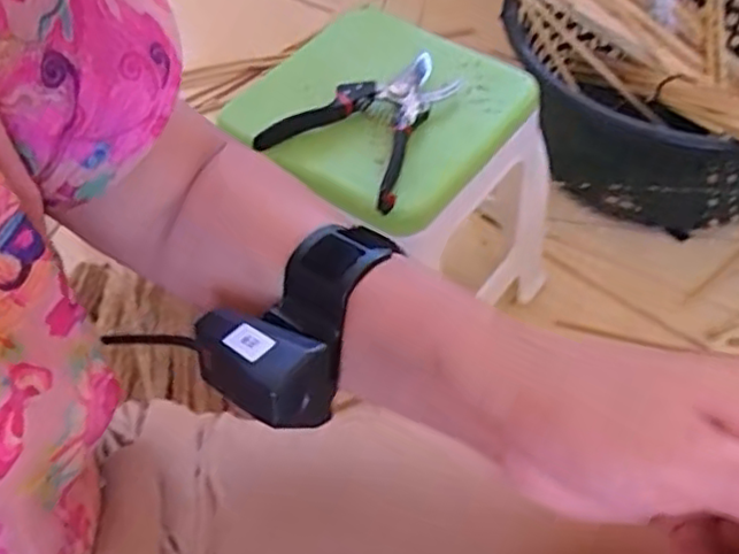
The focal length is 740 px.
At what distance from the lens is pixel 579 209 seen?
1070mm

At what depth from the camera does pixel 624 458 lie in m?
0.209

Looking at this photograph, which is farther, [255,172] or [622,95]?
[622,95]

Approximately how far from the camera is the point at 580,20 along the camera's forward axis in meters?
1.054

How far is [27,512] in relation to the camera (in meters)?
0.285

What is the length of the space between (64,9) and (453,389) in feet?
0.622

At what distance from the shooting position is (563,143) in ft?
3.496

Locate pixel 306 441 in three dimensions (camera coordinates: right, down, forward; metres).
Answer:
(-0.036, 0.095, 0.429)

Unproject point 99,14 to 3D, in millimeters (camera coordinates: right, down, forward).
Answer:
(-97, -95, 270)

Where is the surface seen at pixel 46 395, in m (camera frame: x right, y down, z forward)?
(-0.122, 0.045, 0.284)

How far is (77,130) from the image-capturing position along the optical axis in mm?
282

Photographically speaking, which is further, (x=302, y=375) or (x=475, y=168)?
(x=475, y=168)

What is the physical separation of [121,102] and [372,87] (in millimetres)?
437

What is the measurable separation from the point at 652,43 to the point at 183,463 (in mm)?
930

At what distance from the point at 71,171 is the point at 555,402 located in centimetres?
20.7

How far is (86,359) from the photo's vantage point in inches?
12.68

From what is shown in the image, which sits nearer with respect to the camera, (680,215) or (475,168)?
(475,168)

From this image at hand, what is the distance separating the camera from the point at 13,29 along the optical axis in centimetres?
24.7

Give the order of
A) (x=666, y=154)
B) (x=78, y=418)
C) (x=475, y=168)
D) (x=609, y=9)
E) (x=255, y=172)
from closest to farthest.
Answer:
(x=78, y=418) < (x=255, y=172) < (x=475, y=168) < (x=666, y=154) < (x=609, y=9)

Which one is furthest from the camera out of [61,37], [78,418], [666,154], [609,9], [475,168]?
[609,9]

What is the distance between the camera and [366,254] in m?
0.306

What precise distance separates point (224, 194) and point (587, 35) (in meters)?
0.877

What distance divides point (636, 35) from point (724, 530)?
968mm
